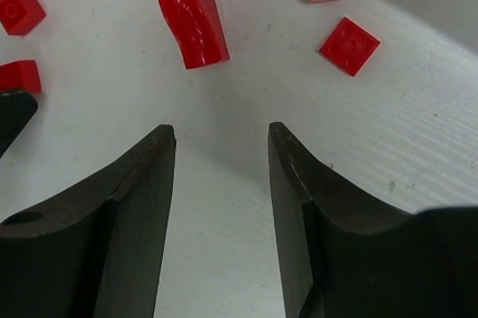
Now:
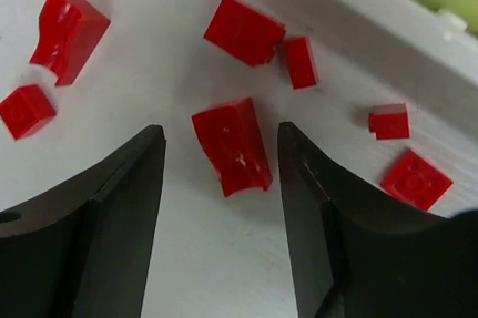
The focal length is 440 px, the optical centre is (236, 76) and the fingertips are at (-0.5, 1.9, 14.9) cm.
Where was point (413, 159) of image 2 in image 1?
[347, 26]
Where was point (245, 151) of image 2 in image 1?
[204, 29]
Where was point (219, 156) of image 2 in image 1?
[180, 31]
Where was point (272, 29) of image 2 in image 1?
out of view
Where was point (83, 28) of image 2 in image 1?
out of view
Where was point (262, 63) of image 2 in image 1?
out of view
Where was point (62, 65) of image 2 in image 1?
out of view
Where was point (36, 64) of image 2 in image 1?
out of view
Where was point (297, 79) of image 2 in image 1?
out of view
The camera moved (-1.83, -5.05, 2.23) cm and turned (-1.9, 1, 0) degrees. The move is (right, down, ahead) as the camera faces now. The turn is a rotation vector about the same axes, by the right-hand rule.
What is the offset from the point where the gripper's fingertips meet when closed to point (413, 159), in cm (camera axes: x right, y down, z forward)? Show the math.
In image 1: (347, 26)
Lens distortion: small
Without the rotation = (347, 26) rotated by (1.9, -1, 0) degrees = (339, 11)
Shift in y = 11 - 159 = -148 px
Pixels from centre = 11 - 76 = -65 px
Depth = (focal length · move down - pixels from centre · move ahead) / shift = (440 · (-5.05) - (-65) · 2.23) / (-148) = (-2222 - (-144.95)) / (-148) = -2077.05 / (-148) = 14.0 cm
Right of the camera = (x - centre x) · depth / focal length = (413 - 236) · 14.0 / 440 = 5.6 cm
Down from the camera = (y - centre y) · depth / focal length = (159 - 76) · 14.0 / 440 = 2.6 cm
Offset = (right, down, depth) - fingertips = (5.6, 2.6, 14.0) - (-0.5, 1.9, 14.9) = (6.1, 0.7, -0.9) cm
Between the fingers? no
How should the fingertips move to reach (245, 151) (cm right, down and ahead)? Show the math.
In image 1: (204, 29)
Lens distortion: small
Without the rotation = (204, 29) rotated by (1.9, -1, 0) degrees = (196, 14)
Shift in y = 14 - 151 = -137 px
Pixels from centre = 14 - 76 = -62 px
Depth = (focal length · move down - pixels from centre · move ahead) / shift = (440 · (-5.05) - (-62) · 2.23) / (-137) = (-2222 - (-138.26)) / (-137) = -2083.74 / (-137) = 15.2 cm
Right of the camera = (x - centre x) · depth / focal length = (245 - 236) · 15.2 / 440 = 0.3 cm
Down from the camera = (y - centre y) · depth / focal length = (151 - 76) · 15.2 / 440 = 2.6 cm
Offset = (right, down, depth) - fingertips = (0.3, 2.6, 15.2) - (-0.5, 1.9, 14.9) = (0.8, 0.7, 0.3) cm
Between the fingers? yes
